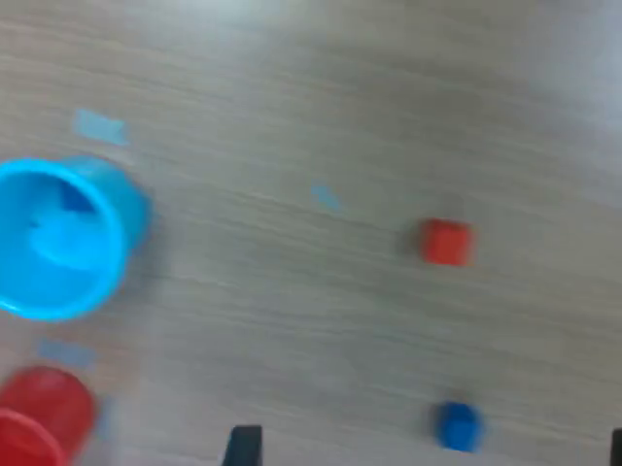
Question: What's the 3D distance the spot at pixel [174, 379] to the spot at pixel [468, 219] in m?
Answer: 0.25

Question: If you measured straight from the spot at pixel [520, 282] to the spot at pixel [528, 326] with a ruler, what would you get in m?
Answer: 0.04

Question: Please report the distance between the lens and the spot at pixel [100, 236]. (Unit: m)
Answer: 0.42

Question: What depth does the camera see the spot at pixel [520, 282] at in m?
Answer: 0.43

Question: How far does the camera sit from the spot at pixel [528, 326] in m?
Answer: 0.45

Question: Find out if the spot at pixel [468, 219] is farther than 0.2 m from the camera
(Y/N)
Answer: Y

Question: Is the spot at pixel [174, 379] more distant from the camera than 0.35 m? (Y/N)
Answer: Y

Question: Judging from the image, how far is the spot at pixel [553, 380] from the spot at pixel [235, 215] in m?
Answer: 0.27

